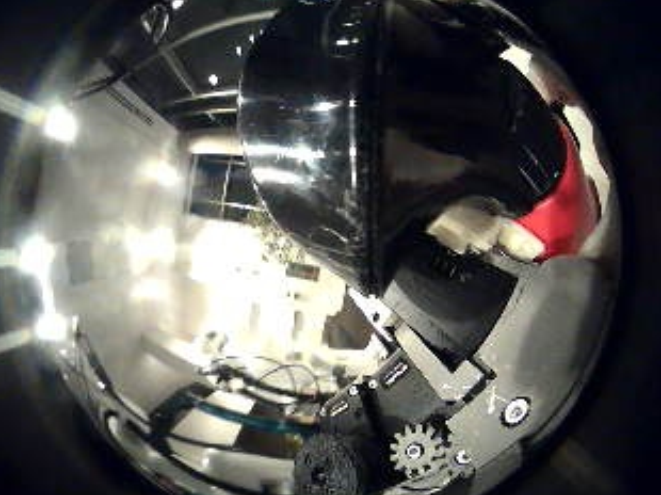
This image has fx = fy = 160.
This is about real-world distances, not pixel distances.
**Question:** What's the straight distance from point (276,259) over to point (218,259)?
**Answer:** ~6 feet

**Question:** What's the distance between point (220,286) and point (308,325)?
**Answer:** ~7 feet

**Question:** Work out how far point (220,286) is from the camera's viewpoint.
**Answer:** ~11 feet

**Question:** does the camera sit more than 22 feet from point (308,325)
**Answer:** no

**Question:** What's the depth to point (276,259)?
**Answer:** ~9 feet

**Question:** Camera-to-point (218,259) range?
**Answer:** ~11 feet

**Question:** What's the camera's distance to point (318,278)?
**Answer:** ~12 feet

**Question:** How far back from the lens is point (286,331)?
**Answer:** ~12 feet

